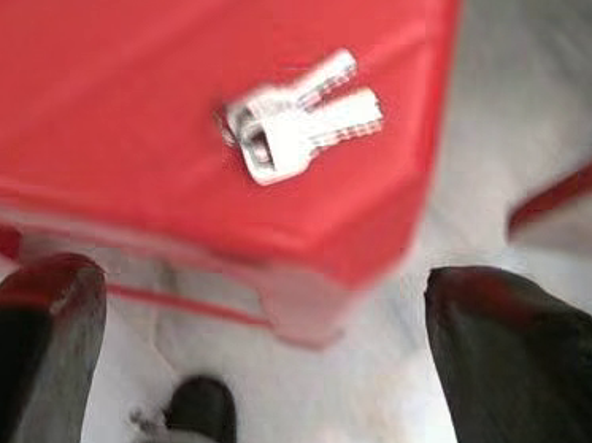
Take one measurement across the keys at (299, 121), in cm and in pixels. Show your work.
Physical size ≈ 5.3 cm
Edges: (242, 150), (367, 88)
Apparent size = √((367 − 242)² + (150 − 88)²) = 140 px
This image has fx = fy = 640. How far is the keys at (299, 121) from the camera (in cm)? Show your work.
Distance = focal length × physical size / apparent size = 640 × 5.3 / 140 = 24.2 cm
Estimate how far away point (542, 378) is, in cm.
6.7
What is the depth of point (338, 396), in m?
0.652
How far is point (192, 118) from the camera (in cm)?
24.0
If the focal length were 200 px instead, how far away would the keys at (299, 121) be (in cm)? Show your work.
Distance = focal length × physical size / apparent size = 200 × 5.3 / 140 = 7.6 cm
